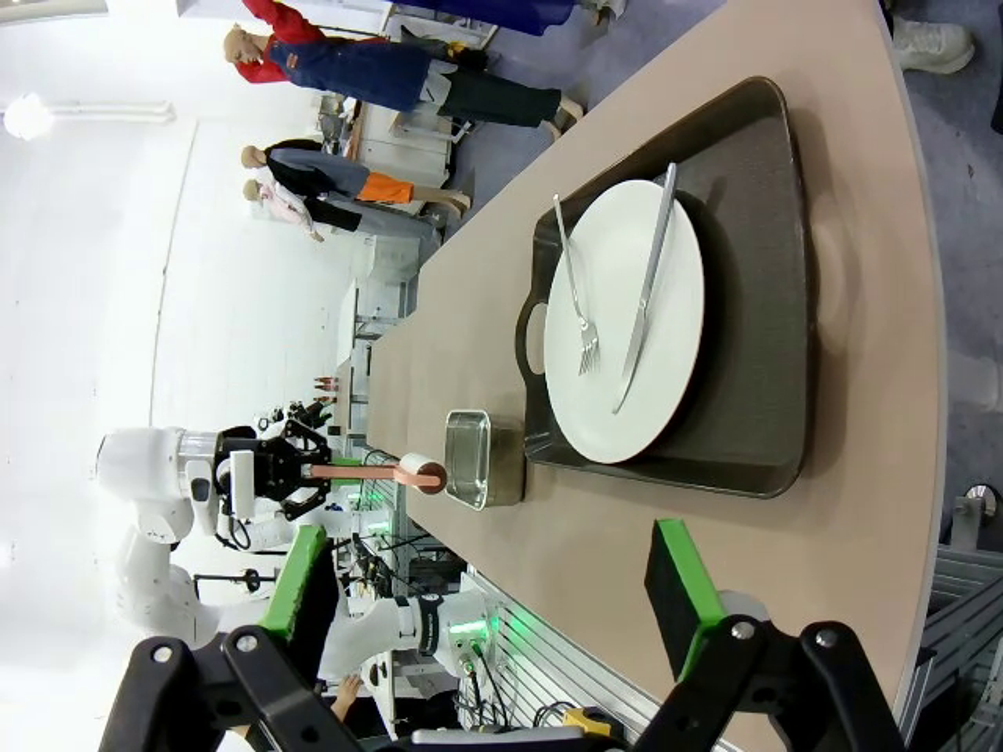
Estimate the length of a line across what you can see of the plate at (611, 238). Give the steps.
Actual size ~ 25.4 cm
Opposite edges: (600, 460), (647, 182)
Apparent size = sqrt((647 - 600)**2 + (460 - 182)**2) = 282 px
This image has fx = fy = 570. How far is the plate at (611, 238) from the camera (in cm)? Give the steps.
Distance = focal length * actual size / apparent size = 570 * 25.4 / 282 = 51.3 cm
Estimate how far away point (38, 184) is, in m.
4.153
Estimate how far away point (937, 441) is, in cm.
23.8
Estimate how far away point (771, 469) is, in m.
0.345
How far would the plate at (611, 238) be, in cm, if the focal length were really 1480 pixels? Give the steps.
Distance = focal length * actual size / apparent size = 1480 * 25.4 / 282 = 133.3 cm
